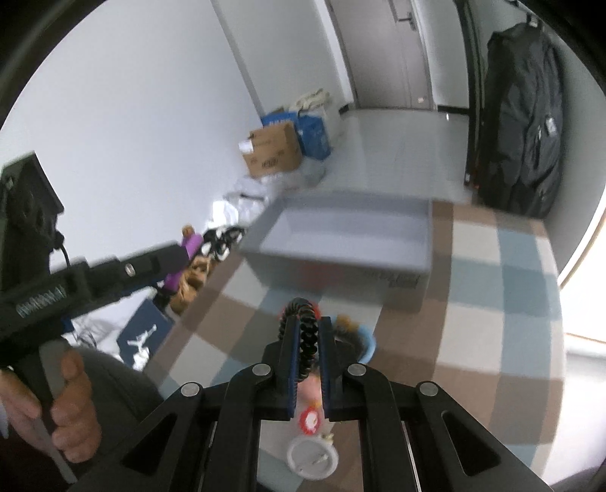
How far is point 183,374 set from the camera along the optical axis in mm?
212

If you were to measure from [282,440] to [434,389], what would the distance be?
0.493 ft

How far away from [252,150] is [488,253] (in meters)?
1.097

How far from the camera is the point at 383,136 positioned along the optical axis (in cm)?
143.6

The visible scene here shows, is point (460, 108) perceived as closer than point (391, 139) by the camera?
No

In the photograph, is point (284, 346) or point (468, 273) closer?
point (284, 346)

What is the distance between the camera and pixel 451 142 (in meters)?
1.207

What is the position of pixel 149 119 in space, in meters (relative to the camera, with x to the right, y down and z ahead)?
(-0.658, -0.589, 0.651)

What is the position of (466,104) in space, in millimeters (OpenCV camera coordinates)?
(1476, -1499, 1436)

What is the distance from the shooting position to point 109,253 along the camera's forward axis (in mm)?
670

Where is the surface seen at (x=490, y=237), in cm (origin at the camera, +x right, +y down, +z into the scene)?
(22.0, -3.1, 22.1)

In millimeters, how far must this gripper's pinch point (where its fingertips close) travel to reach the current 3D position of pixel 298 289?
117

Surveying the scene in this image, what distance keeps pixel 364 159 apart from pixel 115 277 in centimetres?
139.9

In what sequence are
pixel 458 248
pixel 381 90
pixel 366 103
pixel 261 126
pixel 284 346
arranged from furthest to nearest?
1. pixel 366 103
2. pixel 381 90
3. pixel 261 126
4. pixel 458 248
5. pixel 284 346

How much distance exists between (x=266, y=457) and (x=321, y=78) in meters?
2.286

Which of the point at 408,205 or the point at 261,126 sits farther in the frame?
the point at 261,126

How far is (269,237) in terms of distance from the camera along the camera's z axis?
273 millimetres

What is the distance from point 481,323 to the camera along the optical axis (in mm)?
168

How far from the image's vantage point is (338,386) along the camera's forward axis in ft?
0.235

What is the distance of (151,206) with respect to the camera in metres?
0.797

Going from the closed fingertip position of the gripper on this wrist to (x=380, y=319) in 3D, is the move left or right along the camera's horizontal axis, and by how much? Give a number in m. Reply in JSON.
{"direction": "right", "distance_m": 0.064}

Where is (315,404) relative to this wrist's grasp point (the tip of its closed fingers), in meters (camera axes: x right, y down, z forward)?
(0.003, 0.075, 0.032)

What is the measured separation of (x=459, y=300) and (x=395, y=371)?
0.093 metres

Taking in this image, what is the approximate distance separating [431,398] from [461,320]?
6.11 inches

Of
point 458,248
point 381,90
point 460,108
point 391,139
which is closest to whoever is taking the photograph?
point 458,248

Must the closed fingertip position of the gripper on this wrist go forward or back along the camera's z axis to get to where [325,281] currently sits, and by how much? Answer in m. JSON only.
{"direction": "forward", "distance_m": 0.083}

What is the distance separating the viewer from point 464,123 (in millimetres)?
1398
